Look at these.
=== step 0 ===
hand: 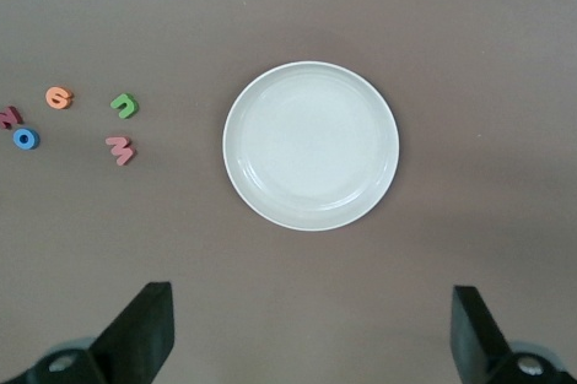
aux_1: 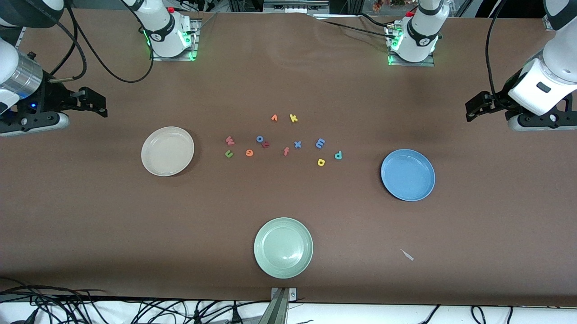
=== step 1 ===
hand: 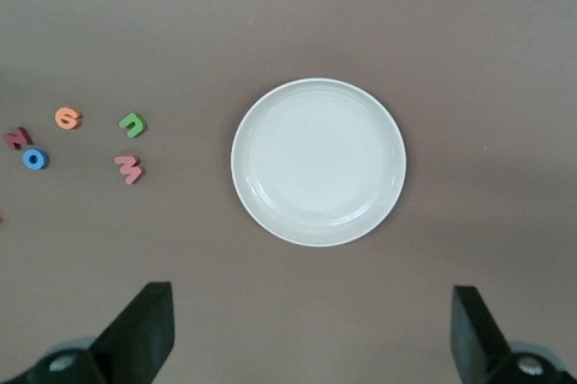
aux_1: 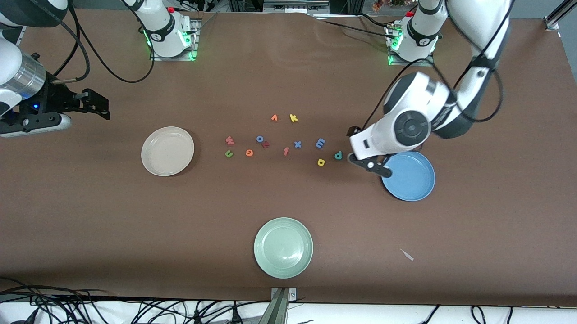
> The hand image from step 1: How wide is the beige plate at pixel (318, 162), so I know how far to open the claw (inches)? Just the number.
7.9
